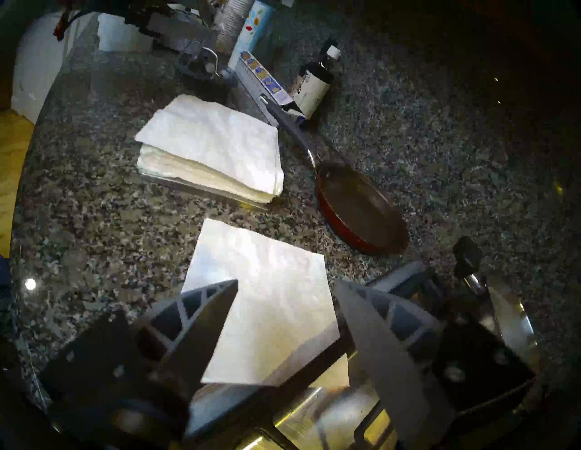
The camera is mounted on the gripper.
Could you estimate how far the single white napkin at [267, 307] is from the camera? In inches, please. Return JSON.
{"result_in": 8.6}
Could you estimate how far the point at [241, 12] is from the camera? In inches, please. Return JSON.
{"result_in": 24.1}
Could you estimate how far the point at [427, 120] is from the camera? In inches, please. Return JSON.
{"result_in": 16.5}
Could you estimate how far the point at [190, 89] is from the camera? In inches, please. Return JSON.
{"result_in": 16.9}
